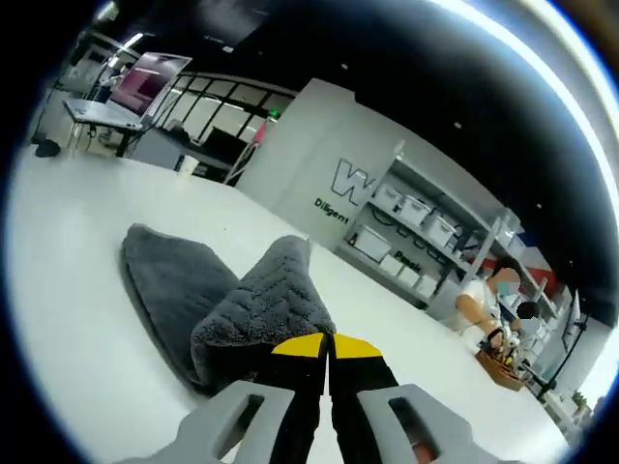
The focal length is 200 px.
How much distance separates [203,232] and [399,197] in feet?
6.957

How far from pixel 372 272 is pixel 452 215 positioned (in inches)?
54.20

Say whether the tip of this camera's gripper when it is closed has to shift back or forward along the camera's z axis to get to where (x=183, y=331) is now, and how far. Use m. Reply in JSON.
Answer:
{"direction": "forward", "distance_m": 0.030}

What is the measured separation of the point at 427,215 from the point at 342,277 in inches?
64.73

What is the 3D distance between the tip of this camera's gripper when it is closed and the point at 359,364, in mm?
52

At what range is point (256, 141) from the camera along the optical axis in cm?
244.7

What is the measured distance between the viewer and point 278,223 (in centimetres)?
94.3

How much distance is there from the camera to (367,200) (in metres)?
2.027

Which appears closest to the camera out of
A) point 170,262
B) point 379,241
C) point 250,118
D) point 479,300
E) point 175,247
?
point 170,262

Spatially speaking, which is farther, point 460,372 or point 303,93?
point 303,93

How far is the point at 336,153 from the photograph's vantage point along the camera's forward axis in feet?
8.647

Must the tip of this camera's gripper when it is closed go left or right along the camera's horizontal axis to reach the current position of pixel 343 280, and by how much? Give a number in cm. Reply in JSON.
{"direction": "right", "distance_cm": 7.0}

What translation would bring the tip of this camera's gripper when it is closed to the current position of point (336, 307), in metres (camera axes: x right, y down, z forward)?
(0.025, 0.106, 0.344)

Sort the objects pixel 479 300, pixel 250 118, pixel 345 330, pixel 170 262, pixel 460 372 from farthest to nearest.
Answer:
1. pixel 250 118
2. pixel 479 300
3. pixel 460 372
4. pixel 345 330
5. pixel 170 262

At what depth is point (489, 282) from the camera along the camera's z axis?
100.7 cm

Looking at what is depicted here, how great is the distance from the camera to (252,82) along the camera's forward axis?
3.160m

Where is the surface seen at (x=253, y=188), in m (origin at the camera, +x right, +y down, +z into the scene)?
(-0.937, -0.719, 2.692)

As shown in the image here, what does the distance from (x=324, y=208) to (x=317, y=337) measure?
2.684 metres

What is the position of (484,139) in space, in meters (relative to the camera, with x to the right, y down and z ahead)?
(1.972, -1.221, 1.659)

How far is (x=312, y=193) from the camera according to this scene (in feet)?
8.970

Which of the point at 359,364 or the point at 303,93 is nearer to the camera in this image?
the point at 359,364

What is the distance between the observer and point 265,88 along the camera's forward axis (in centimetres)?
319.1

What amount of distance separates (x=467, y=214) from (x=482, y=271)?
0.906 meters

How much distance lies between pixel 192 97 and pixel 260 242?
5.589 m

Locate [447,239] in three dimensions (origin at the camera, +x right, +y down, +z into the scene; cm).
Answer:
(137.1, -1.3, 192.7)

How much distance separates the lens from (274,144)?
8.510 feet

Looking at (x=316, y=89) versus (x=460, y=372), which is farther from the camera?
(x=316, y=89)
